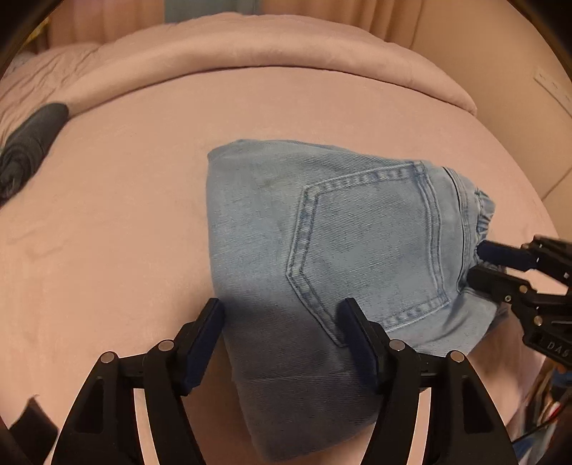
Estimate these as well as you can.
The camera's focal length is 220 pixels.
<question>How far would I have to move to get from pixel (x=251, y=286) to pixel (x=286, y=225) in a straight line? Report lengths in centimeters. A rough figure will do. Write numbers in words.</question>
<answer>four centimetres</answer>
<question>Pixel (x=135, y=229) is how far from the camera? Report lengths in centimeters. A rough figure will do. Write numbers in words.</question>
<answer>fourteen centimetres</answer>
<question>Compute the depth of pixel (x=286, y=225) in camera coordinates. Report lengths in centimeters. A rough figure will do. Write numbers in words.</question>
<answer>twelve centimetres</answer>
<question>Camera distance of pixel (x=133, y=214)? Report lengths in centimeters. A rough figure will do. Write numbers in words.</question>
<answer>fourteen centimetres</answer>
<question>What's the depth to pixel (x=393, y=270)? Report lengths in centimeters. A rough figure will do. Write numbers in words.</question>
<answer>twelve centimetres</answer>
<question>In this picture, how far from the camera is pixel (x=251, y=286)? Report lengths in centimeters. A rough figure will do. Write numbers in words.</question>
<answer>eleven centimetres</answer>
<question>farther from camera: pixel (x=225, y=194) than pixel (x=376, y=134)? Answer yes or no.</question>
<answer>no</answer>
